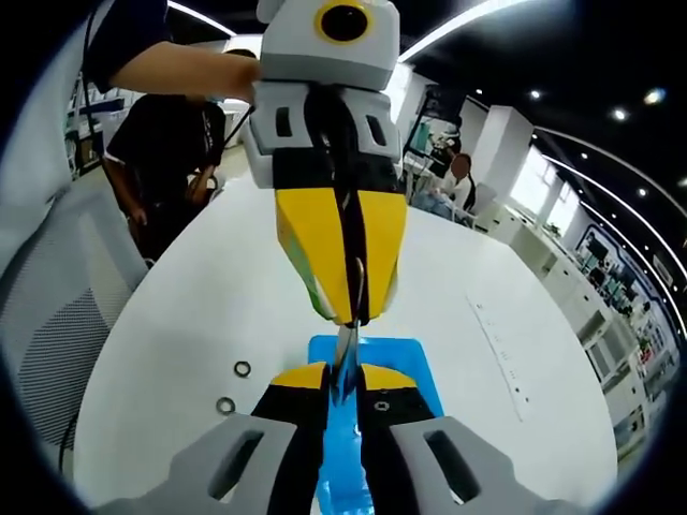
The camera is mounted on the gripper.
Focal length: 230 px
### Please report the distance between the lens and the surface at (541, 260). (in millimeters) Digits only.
2290

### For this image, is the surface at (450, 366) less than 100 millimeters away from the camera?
Nope.

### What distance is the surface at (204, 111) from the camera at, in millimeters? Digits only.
613

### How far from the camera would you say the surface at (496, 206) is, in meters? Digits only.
3.039

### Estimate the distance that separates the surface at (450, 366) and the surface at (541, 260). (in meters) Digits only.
3.272

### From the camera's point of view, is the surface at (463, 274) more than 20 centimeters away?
Yep.

